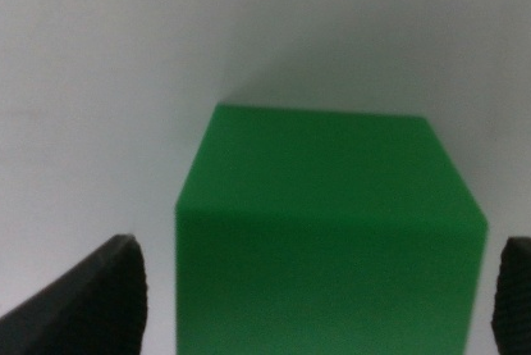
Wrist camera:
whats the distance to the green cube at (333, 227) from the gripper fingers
3.2 cm
